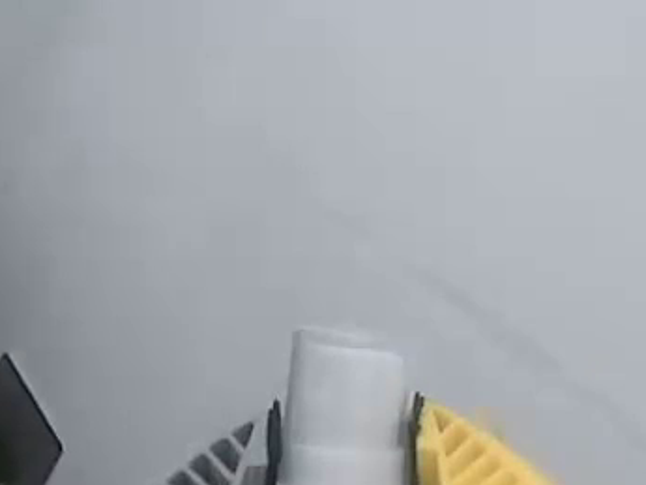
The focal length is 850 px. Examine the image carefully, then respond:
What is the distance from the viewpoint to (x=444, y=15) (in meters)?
0.464

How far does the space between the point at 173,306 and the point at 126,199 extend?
3.87 inches

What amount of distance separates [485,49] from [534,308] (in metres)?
0.139

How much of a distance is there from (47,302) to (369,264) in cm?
32.1

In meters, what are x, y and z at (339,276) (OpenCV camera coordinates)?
(0.009, 0.019, 0.478)

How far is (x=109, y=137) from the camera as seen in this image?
652 millimetres

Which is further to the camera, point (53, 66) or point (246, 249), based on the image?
point (53, 66)

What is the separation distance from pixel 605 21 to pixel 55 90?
0.466 m

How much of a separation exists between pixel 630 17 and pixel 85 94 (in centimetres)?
43.5

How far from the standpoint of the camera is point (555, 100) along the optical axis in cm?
41.0

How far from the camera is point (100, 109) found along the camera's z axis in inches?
26.21

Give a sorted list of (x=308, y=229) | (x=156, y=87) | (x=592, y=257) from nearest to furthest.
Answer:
(x=592, y=257), (x=308, y=229), (x=156, y=87)

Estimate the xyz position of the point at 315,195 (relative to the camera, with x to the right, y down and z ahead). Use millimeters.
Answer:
(-4, -27, 501)

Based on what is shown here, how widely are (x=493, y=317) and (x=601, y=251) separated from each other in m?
0.062

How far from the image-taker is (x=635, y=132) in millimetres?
378

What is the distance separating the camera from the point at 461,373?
0.413m

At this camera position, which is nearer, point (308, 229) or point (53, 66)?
point (308, 229)

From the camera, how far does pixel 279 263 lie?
1.680ft

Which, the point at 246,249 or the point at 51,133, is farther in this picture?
the point at 51,133

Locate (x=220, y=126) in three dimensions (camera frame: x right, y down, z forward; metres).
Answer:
(-0.066, -0.075, 0.569)

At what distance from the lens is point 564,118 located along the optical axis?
40.4 centimetres

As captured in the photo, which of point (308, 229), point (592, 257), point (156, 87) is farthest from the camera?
point (156, 87)

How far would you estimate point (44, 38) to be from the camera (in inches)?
29.02
